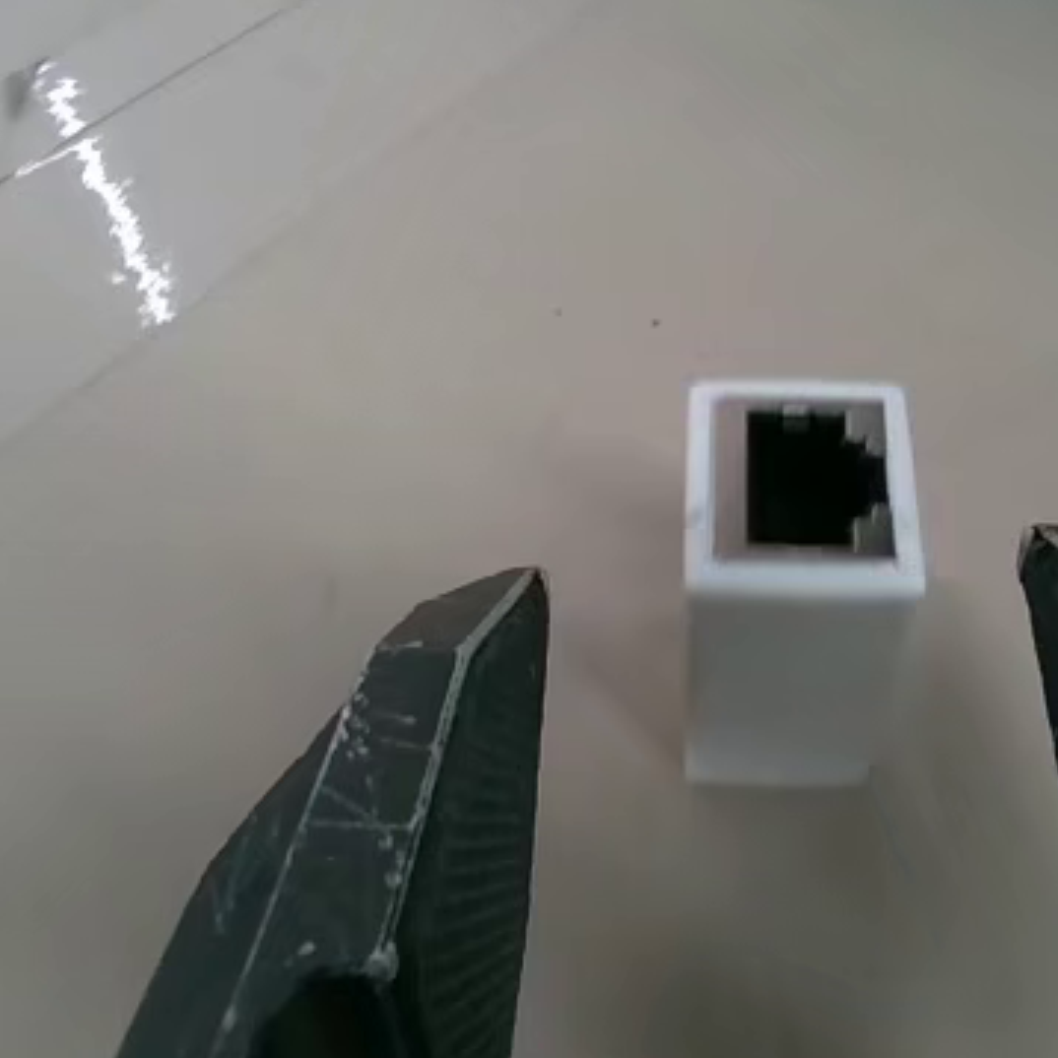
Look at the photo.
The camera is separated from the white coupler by 8 cm.
